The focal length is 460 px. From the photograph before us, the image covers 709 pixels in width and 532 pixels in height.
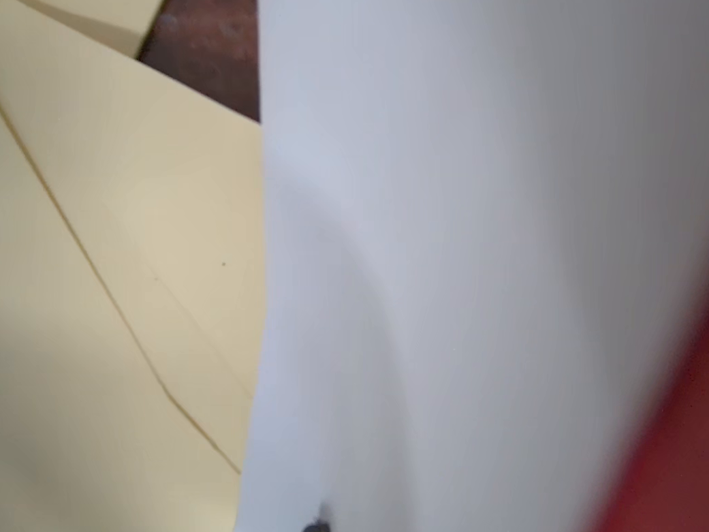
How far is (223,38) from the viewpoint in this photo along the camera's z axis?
115 millimetres

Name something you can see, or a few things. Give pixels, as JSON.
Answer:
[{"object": "folded letter paper", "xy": [502, 224]}]

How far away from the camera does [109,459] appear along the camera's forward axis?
0.124 m

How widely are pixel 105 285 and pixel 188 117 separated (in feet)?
0.160

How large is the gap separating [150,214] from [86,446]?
0.066 metres

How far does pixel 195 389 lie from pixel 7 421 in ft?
0.227

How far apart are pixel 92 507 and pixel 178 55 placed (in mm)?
120

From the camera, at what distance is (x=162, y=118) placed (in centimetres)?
11.8

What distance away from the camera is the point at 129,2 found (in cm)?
12.0

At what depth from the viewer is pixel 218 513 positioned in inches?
4.56

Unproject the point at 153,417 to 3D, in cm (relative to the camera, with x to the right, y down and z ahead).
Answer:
(-5.5, 3.9, 12.0)

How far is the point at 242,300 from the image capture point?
4.44 inches

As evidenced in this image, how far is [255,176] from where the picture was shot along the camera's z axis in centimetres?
11.2

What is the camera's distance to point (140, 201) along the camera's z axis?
0.120 meters

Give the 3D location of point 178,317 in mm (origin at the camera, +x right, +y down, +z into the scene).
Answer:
(-47, 13, 117)
